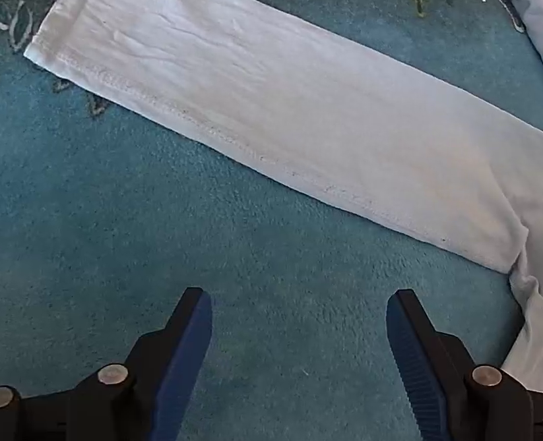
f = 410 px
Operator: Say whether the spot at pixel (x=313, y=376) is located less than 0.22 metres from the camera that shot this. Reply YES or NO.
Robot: YES.
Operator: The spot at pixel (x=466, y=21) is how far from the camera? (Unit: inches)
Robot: Approximately 11.2 inches.
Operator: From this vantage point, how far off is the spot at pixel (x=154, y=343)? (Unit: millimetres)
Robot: Its depth is about 90 millimetres.
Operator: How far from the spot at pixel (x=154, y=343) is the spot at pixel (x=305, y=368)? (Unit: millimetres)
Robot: roughly 99 millimetres
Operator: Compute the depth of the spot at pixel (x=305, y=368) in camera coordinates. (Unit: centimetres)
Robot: I'd say 17.1 centimetres.
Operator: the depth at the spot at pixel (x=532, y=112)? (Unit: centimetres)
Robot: 29.4 centimetres from the camera.
